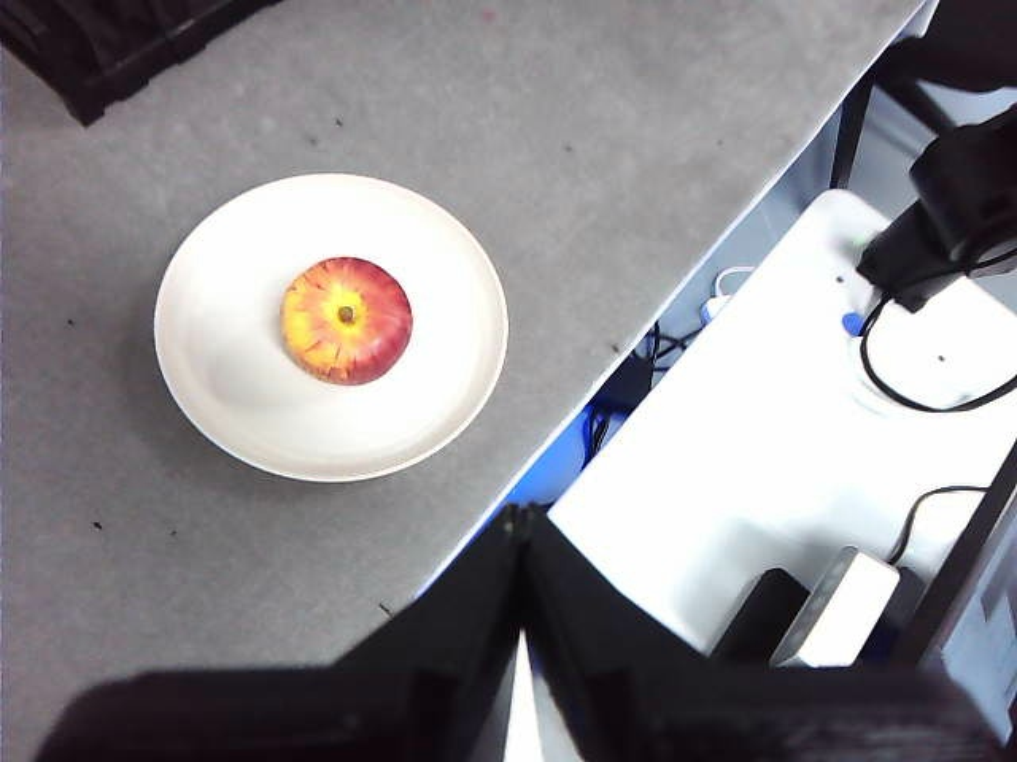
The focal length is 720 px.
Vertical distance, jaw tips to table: 29.0 cm.
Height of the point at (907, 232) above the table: 5.4 cm.
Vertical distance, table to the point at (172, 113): 0.0 cm.
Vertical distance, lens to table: 42.1 cm.
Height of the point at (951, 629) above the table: 11.8 cm.
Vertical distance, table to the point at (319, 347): 5.4 cm.
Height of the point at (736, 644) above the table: 2.0 cm.
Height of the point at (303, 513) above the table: 0.0 cm.
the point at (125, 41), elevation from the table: 2.7 cm.
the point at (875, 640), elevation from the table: 10.7 cm.
